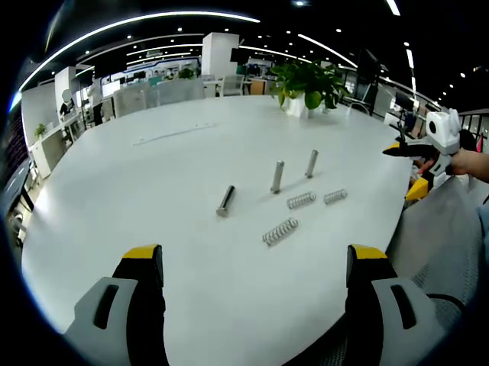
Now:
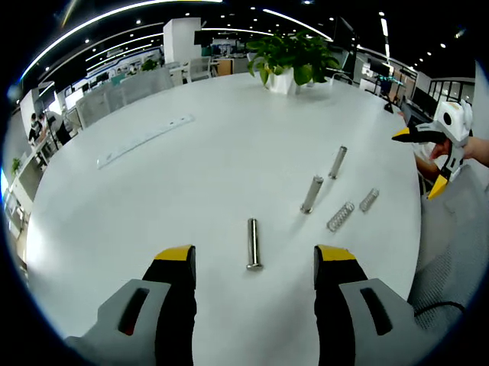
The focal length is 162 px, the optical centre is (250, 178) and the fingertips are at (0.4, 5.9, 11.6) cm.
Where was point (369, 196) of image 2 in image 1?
[335, 193]
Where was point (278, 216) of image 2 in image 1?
[253, 192]
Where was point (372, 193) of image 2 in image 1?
[340, 192]
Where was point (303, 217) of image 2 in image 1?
[272, 196]
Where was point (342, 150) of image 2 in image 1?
[314, 153]
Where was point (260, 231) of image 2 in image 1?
[234, 195]
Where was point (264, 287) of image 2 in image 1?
[225, 228]
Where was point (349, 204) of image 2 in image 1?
[311, 194]
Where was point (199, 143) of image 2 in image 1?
[215, 142]
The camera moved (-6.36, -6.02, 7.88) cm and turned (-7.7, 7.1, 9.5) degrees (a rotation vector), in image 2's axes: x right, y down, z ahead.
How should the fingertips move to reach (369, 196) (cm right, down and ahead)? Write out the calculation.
In image 1: (335, 193)
Lens distortion: too large to triangulate
Depth ≈ 20.1 cm
Right of the camera ≈ 18.3 cm
Down from the camera ≈ 2.8 cm
From the fingertips = (right, down, depth) − fingertips = (18.3, 2.8, 20.1) − (0.4, 5.9, 11.6) = (17.9, -3.1, 8.5) cm
Is that point where the fingertips would close? no
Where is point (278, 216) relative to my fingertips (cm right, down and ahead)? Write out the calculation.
In image 1: (253, 192)
Lens distortion: small
With the camera's turn undone = (253, 192) rotated by (7.7, -7.1, -9.5) degrees = (233, 171)
Disparity in x = 233 − 278 = -45 px
Pixels from centre = 233 − 250 = -17 px
Depth = (focal length × move right − pixels from centre × move ahead) ÷ disparity = (162 × (-6.36) − (-17) × 7.88) ÷ (-45) = (-1030.32 − (-133.96)) ÷ (-45) = -896.36 ÷ (-45) = 19.9 cm
Right of the camera = (x − centre x) × depth ÷ focal length = (278 − 250) × 19.9 ÷ 162 = 3.4 cm
Down from the camera = (y − centre y) × depth ÷ focal length = (216 − 178) × 19.9 ÷ 162 = 4.7 cm
From the fingertips = (right, down, depth) − fingertips = (3.4, 4.7, 19.9) − (0.4, 5.9, 11.6) = (3.0, -1.2, 8.3) cm
Is that point where the fingertips would close? no
